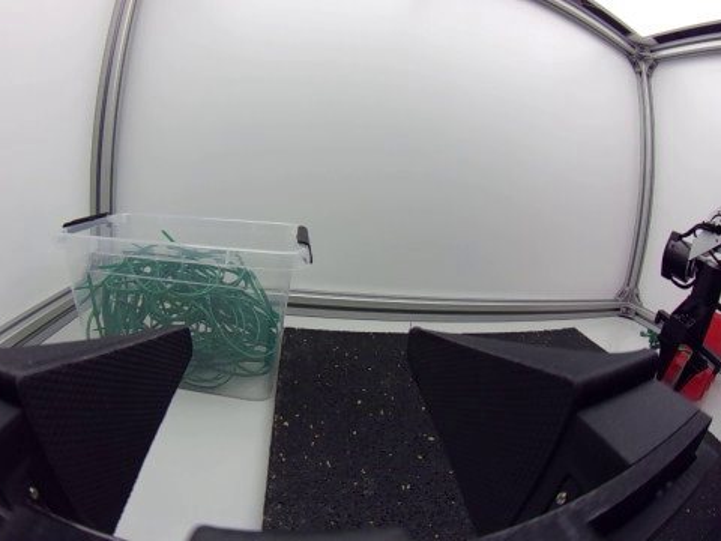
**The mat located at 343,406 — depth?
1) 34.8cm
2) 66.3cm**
1

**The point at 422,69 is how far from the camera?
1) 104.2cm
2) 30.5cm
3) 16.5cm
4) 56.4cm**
4

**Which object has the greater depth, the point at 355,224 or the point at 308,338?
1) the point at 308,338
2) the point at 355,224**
2

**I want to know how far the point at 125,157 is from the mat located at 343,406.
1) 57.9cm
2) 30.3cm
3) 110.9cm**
1

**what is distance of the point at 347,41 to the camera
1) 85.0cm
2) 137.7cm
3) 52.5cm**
3

